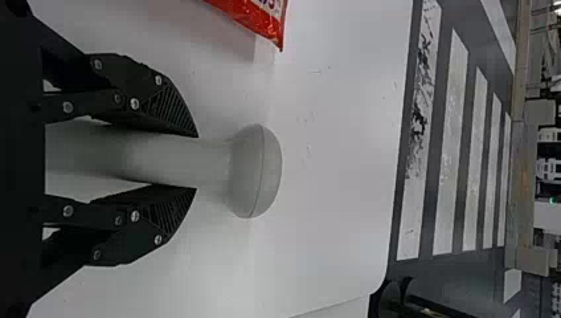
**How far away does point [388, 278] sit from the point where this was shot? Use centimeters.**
Its depth is about 205cm.

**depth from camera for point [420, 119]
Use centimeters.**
I'd say 236cm.

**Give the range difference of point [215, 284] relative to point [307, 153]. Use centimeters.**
Just about -7cm.

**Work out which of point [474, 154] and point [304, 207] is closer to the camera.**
Point [304, 207] is nearer the lens.

